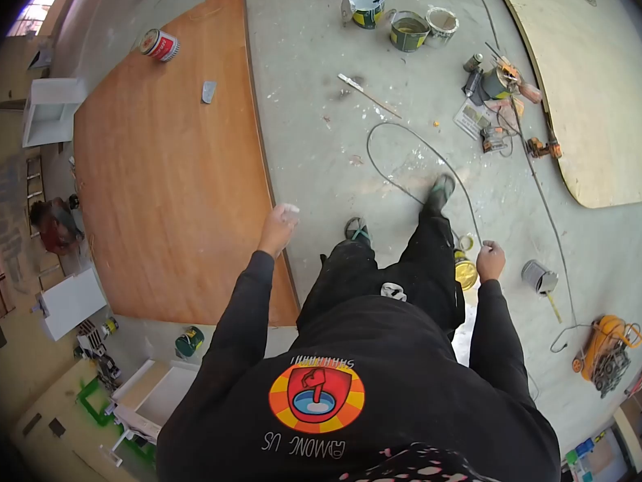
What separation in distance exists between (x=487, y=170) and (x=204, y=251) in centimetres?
155.5

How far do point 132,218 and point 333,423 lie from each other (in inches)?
64.57

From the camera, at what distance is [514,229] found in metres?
1.096

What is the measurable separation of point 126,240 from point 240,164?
102.2cm

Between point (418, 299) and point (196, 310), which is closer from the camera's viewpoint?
point (418, 299)

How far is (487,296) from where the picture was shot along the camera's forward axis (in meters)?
0.465

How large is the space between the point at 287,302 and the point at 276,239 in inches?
30.92

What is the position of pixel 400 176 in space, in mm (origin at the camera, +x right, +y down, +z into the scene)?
(392, -320, 1175)

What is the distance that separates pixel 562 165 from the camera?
846mm

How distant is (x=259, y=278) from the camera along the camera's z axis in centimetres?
48.8

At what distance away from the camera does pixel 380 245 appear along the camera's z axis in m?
1.273

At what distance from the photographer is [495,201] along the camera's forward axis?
1087 mm

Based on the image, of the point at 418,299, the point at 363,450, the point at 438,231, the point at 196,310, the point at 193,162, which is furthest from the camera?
the point at 196,310

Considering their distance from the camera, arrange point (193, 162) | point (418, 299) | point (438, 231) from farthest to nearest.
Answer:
point (193, 162), point (438, 231), point (418, 299)

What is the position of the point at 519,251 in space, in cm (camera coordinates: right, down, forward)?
(112.8, 6.5, 110.4)

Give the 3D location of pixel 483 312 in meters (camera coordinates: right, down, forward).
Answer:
(0.350, 0.156, 0.446)

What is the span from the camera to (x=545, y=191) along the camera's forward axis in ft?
3.217

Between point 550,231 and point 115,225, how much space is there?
277.2cm

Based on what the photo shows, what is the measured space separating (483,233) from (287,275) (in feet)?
3.440

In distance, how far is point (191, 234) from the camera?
4.033ft

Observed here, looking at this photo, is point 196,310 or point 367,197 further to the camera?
point 196,310

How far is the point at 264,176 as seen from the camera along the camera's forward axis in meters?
1.071
